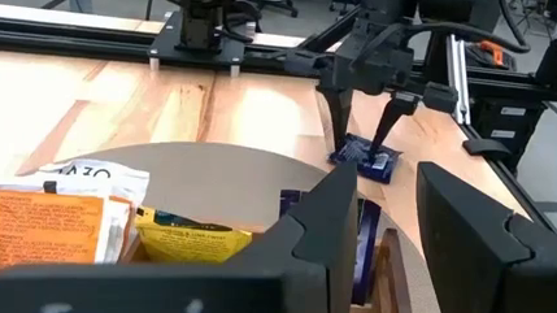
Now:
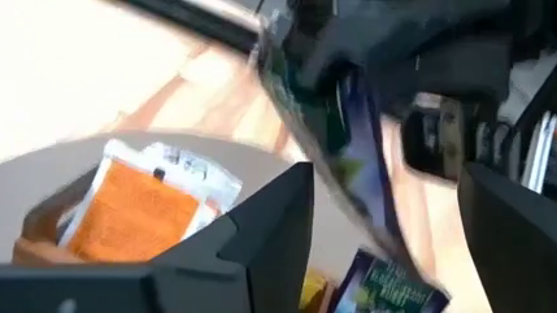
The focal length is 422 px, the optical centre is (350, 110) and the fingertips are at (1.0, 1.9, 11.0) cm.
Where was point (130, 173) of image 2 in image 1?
[19, 196]
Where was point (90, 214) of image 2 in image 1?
out of view
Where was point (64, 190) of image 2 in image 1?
out of view
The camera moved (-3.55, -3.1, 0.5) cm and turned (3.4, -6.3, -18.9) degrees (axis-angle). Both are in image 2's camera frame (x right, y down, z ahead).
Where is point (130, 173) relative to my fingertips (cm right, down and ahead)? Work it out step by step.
In image 1: (19, 196)
Lens distortion: small
Corrected for the turn = (19, 196) rotated by (-3.4, 6.3, 18.9) degrees = (73, 117)
Parallax in x = 73 − 130 = -57 px
Pixels from centre = 73 − 350 = -277 px
Depth = (focal length × move right − pixels from centre × move ahead) ÷ parallax = (422 × (-3.55) − (-277) × 0.5) ÷ (-57) = (-1498.1 − (-138.5)) ÷ (-57) = -1359.6 ÷ (-57) = 23.9 cm
Right of the camera = (x − centre x) × depth ÷ focal length = (130 − 350) × 23.9 ÷ 422 = -12.5 cm
Down from the camera = (y − centre y) × depth ÷ focal length = (173 − 110) × 23.9 ÷ 422 = 3.6 cm
Offset = (right, down, depth) − fingertips = (-12.5, 3.6, 23.9) − (1.0, 1.9, 11.0) = (-13.5, 1.7, 12.9) cm
Between the fingers? no
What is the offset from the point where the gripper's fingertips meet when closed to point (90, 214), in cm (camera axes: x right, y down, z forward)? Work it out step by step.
In image 1: out of view, so can't triangulate
Depth by eye ≈ 22.9 cm
Right of the camera ≈ -14.3 cm
Down from the camera ≈ 5.8 cm
Offset = (right, down, depth) − fingertips = (-14.3, 5.8, 22.9) − (1.0, 1.9, 11.0) = (-15.3, 3.9, 11.9) cm
Between the fingers? no
